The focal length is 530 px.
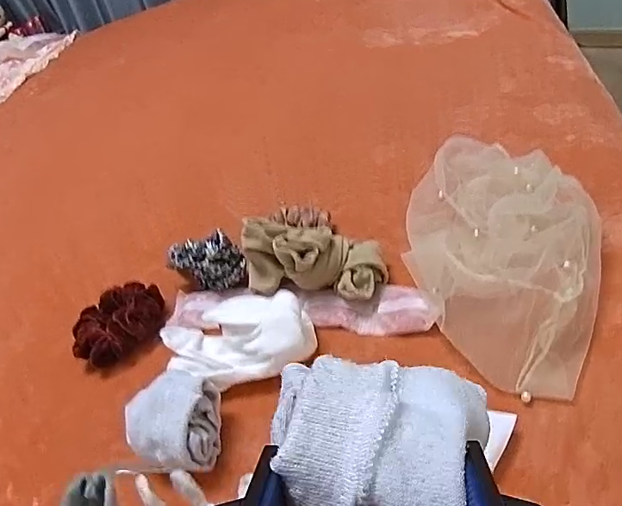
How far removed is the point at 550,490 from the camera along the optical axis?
234mm

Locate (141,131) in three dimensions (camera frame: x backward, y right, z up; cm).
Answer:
(-75.2, -25.1, 18.3)

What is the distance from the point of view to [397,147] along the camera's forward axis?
1.704 feet

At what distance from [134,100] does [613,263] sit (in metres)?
0.800

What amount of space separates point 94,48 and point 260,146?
1.118 metres

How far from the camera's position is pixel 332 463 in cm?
10.4

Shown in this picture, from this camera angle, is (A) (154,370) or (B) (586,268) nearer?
(B) (586,268)

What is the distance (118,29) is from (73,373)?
1404mm

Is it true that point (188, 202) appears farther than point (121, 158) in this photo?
No

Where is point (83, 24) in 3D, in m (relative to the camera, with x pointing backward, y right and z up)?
(-2.110, -1.038, 1.051)

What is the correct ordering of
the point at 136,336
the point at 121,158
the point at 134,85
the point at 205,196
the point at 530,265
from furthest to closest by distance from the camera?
the point at 134,85
the point at 121,158
the point at 205,196
the point at 136,336
the point at 530,265

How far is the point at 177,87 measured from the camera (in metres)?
0.852

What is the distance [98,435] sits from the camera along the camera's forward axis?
0.352 m

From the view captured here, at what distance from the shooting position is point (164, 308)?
0.435 meters

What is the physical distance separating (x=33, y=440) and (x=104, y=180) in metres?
0.386

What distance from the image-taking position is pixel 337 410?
0.112 m

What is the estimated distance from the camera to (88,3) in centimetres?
205.2

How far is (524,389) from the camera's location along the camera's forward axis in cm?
28.2

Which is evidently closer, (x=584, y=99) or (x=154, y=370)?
(x=154, y=370)

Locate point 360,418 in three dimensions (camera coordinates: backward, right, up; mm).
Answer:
(-110, 10, -35)

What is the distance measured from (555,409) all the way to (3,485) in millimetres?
398

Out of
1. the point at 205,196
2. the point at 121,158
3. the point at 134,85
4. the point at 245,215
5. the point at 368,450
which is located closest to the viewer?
the point at 368,450

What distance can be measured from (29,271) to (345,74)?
0.464 meters
